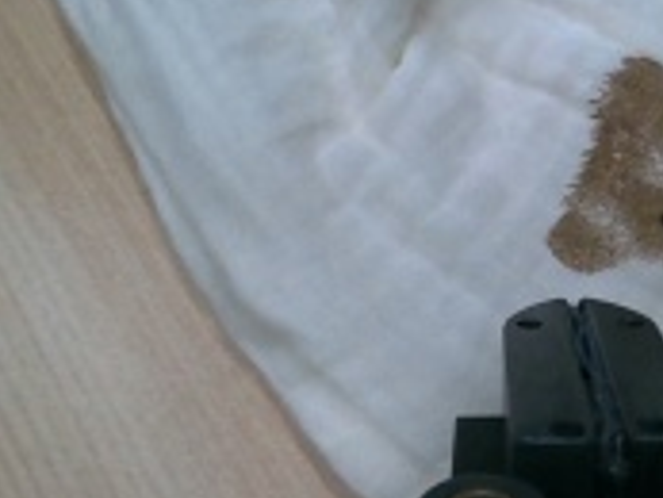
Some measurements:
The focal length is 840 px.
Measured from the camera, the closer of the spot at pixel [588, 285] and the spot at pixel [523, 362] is the spot at pixel [523, 362].
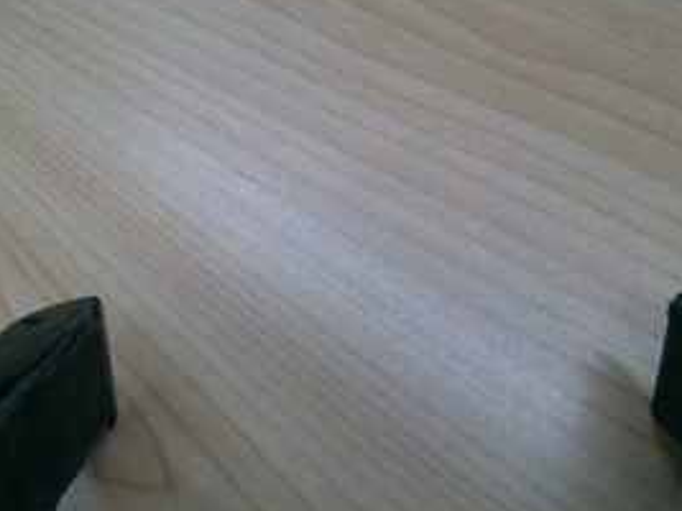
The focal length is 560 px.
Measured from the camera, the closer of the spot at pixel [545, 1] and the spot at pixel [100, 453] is the spot at pixel [100, 453].
